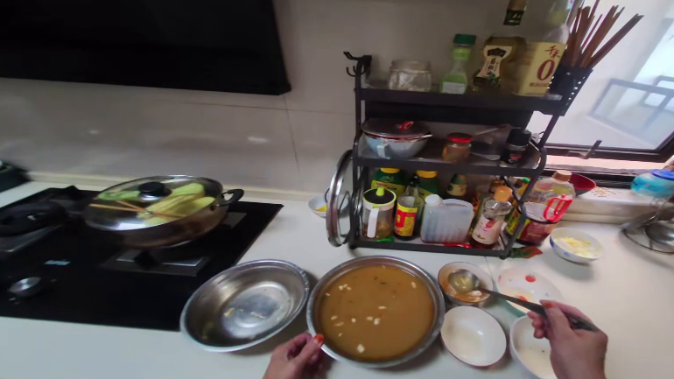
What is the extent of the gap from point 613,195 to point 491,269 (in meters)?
0.581

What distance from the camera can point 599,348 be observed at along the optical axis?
28.3 centimetres

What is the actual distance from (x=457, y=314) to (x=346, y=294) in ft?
0.746

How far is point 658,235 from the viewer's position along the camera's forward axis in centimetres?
55.8

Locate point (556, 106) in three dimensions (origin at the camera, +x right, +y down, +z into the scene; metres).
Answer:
(0.424, -0.213, 0.429)

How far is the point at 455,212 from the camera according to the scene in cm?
62.7

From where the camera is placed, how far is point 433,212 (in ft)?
2.069

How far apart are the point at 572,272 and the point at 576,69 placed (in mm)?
625

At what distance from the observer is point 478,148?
2.003 ft

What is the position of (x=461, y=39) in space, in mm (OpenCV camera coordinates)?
(228, -365, 433)

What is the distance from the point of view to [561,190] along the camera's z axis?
618 millimetres

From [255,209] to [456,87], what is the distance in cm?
70.8

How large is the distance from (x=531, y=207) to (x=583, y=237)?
0.638 ft

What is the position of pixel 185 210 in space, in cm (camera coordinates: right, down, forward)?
(-36.4, 6.5, 78.3)

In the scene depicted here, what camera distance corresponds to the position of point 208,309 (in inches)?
23.55

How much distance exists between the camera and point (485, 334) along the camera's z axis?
47.5 centimetres

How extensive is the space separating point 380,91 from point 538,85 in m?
0.323

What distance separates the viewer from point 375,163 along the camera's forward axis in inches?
24.45
